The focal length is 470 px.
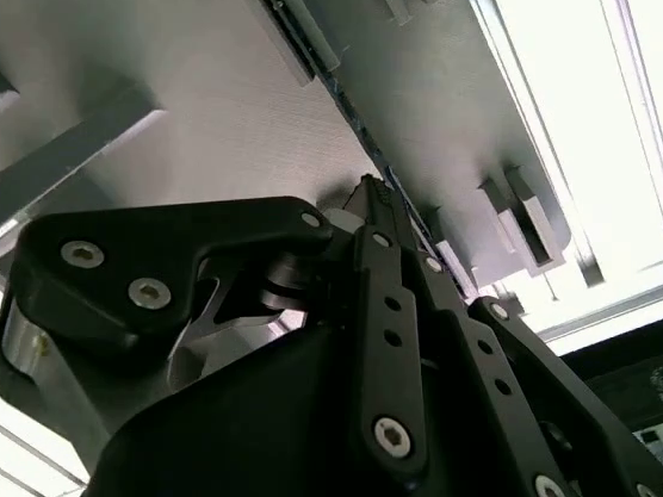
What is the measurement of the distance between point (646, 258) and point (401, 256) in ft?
0.500

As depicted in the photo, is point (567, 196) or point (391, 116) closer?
point (391, 116)

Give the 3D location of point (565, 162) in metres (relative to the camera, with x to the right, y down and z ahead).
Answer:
(0.097, -0.036, 0.191)

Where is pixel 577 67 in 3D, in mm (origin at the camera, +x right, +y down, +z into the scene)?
(92, -68, 171)

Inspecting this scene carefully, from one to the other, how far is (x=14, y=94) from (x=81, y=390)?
0.159 m

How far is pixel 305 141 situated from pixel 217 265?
99 millimetres

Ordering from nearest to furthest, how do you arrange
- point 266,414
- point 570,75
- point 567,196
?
1. point 266,414
2. point 570,75
3. point 567,196

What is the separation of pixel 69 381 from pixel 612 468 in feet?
0.305

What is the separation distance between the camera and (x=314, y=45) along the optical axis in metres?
0.143

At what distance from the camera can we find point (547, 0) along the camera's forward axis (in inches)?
6.28

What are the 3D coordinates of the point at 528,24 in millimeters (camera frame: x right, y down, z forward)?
(70, -80, 164)

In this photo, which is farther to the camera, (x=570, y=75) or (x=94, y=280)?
(x=570, y=75)

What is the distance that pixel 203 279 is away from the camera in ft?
0.323

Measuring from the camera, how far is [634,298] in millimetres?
229

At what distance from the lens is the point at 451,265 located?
0.608 feet

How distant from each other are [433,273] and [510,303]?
12.8cm

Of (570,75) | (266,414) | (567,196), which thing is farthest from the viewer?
(567,196)

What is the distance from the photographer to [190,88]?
0.176m

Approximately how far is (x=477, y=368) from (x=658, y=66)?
154mm

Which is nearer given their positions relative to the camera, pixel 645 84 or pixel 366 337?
pixel 366 337

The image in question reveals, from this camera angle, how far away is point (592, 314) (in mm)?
235

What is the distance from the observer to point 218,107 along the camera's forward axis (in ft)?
0.590

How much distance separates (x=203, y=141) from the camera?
0.614 feet
